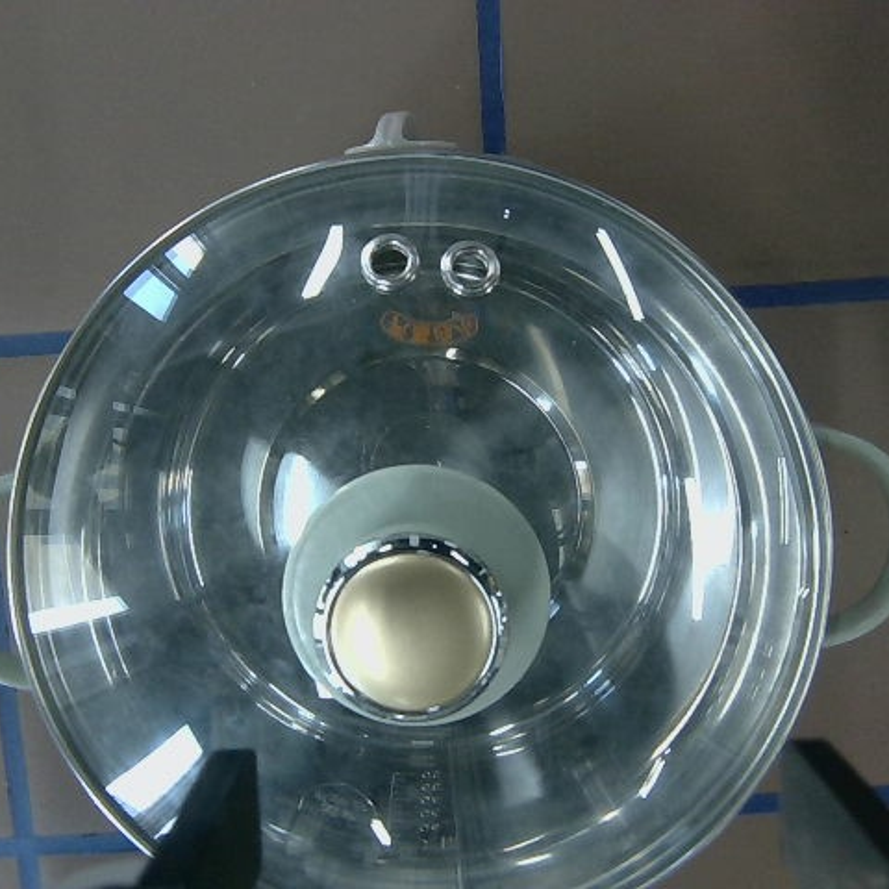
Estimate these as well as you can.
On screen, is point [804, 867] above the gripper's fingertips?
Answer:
nope
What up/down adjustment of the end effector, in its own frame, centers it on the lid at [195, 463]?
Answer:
up 4.2 cm
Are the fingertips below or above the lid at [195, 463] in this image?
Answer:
below
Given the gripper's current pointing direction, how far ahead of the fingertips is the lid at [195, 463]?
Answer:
11.7 cm
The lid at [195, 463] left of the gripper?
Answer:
yep
